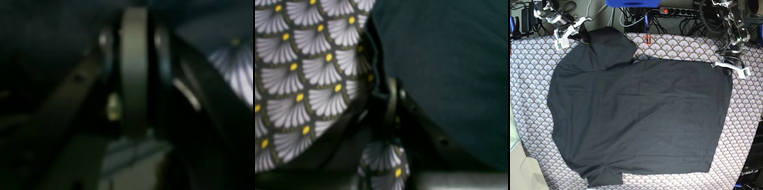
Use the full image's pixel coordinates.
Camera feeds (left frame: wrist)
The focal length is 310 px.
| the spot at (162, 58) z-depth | 9.1 centimeters. |
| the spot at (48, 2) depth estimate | 13.7 centimeters. |
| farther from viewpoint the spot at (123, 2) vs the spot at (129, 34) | The spot at (123, 2). |
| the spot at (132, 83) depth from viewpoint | 9.3 centimeters. |
